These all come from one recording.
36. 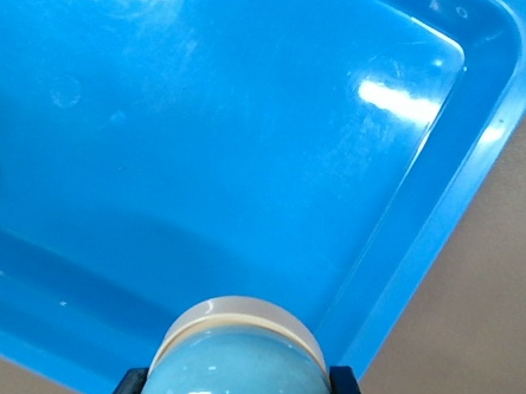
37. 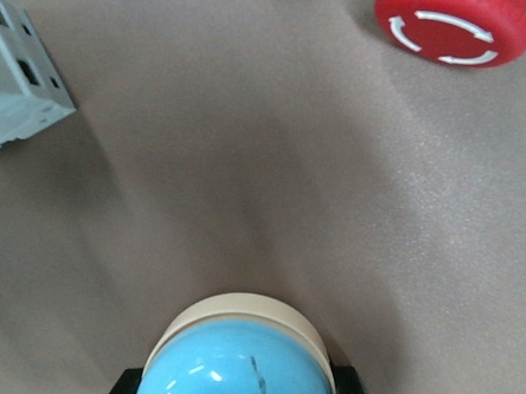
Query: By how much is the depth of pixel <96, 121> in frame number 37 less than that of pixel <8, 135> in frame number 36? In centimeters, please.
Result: 9.5
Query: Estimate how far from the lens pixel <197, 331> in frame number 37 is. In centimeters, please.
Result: 12.7
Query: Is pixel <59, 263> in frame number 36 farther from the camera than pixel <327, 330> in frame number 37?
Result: Yes.
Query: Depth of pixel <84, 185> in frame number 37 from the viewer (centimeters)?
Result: 14.8
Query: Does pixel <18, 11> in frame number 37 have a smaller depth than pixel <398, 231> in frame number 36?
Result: Yes.
